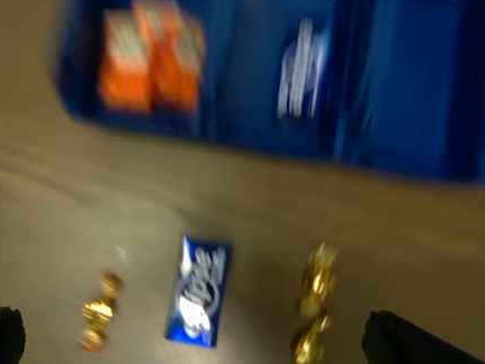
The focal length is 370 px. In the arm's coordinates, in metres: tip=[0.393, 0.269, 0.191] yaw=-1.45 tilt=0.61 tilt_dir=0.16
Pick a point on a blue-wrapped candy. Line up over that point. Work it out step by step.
Blue-wrapped candy: pixel (299, 70)
Going straight down, the gripper lands at: (206, 266)
Offset right in the picture: about 0.075 m
Offset up in the picture: about 0.165 m
Picture right, in the arm's axes = (cos(yaw), sin(yaw)) = (cos(-1.45), sin(-1.45)) = (0.121, -0.993)
Picture up, in the arm's axes = (-sin(yaw), cos(yaw)) = (0.993, 0.121)
Move = offset right * picture right + offset up * picture up = 0.075 * (0.121, -0.993) + 0.165 * (0.993, 0.121) = (0.173, -0.055) m
Target = tip + move = (0.393, 0.269) + (0.173, -0.055) = (0.566, 0.214) m
Length of the move = sqrt(0.173^2 + (-0.055)^2) = 0.182 m
Lined up before the move (within 0.02 m)? 0.182 >= 0.02, so no
